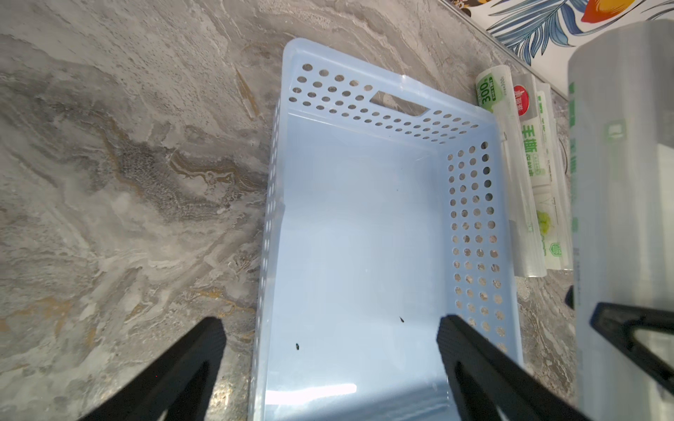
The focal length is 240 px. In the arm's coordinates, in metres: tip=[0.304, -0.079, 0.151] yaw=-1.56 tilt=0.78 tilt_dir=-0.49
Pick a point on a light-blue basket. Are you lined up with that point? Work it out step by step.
Light-blue basket: pixel (387, 239)
Going straight down, the gripper lands at: (268, 285)
Error right in the picture ≈ 0.135 m
Error up in the picture ≈ 0.042 m
Picture right, in the arm's axes = (cos(yaw), sin(yaw)) = (cos(-1.56), sin(-1.56)) = (0.011, -1.000)
Picture up, in the arm's axes = (-sin(yaw), cos(yaw)) = (1.000, 0.011)
Move = error right · picture right + error up · picture up = 0.135 · (0.011, -1.000) + 0.042 · (1.000, 0.011) = (0.043, -0.135) m
Target = tip + move = (0.304, -0.079) + (0.043, -0.135) = (0.347, -0.214) m
Length of the move = √(0.043² + (-0.135)²) = 0.142 m
Lined up (within 0.02 m)? 0.142 ≥ 0.02, so no
